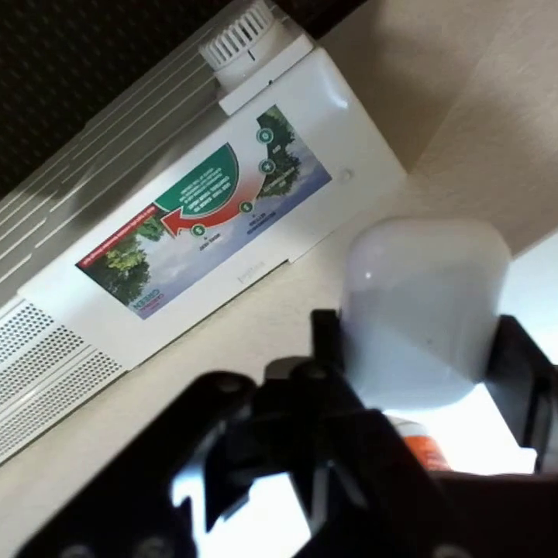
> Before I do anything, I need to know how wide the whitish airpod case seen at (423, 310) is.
about 4.3 centimetres
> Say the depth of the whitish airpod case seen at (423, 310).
about 14.9 centimetres
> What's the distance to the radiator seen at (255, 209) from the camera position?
about 46.2 centimetres
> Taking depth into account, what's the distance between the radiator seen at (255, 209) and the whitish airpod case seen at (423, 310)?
about 32.9 centimetres
